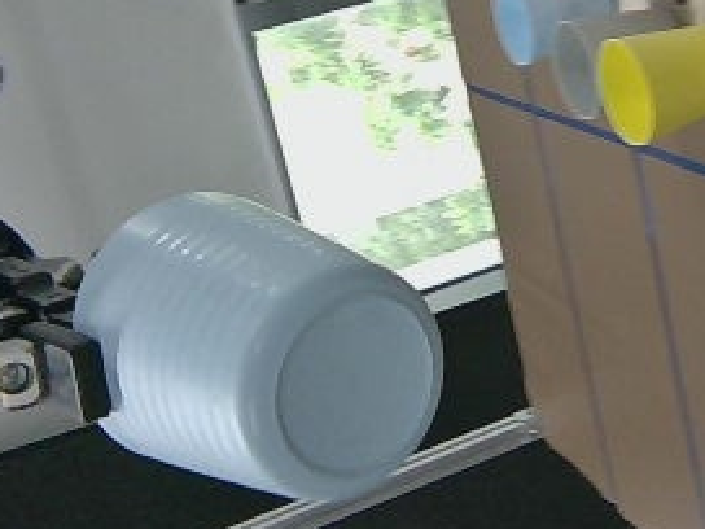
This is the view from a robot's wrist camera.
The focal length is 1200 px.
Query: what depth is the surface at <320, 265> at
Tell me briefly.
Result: 0.30m.
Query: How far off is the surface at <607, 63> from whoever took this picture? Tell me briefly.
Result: It's 0.80m away.
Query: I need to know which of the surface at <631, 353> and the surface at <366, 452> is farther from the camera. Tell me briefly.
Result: That would be the surface at <631, 353>.
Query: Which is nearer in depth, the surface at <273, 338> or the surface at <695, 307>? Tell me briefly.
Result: The nearer one is the surface at <273, 338>.
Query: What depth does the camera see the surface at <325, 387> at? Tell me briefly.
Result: I'd estimate 0.30m.
